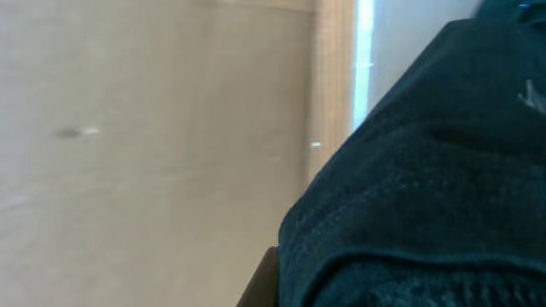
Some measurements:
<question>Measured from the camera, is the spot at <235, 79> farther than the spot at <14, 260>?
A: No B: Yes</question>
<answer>B</answer>
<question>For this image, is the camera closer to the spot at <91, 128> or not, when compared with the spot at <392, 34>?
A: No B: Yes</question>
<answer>A</answer>
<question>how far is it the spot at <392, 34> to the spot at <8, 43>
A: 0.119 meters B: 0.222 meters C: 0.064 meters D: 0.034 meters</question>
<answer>B</answer>
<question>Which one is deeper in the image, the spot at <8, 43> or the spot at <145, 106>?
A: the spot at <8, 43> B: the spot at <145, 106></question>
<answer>B</answer>
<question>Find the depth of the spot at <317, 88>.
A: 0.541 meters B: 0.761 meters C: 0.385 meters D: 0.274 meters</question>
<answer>C</answer>
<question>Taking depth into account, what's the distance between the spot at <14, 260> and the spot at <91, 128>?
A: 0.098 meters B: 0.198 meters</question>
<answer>A</answer>
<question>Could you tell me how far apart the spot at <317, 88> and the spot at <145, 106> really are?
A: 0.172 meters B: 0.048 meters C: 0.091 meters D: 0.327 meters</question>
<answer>A</answer>
